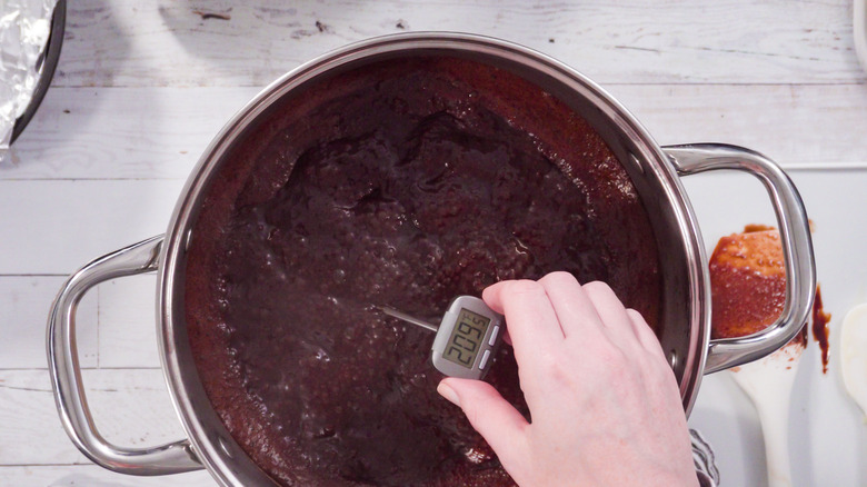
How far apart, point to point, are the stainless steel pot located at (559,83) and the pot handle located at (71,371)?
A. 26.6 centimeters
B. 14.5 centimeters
A
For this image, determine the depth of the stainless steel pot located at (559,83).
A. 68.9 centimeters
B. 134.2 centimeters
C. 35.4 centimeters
C
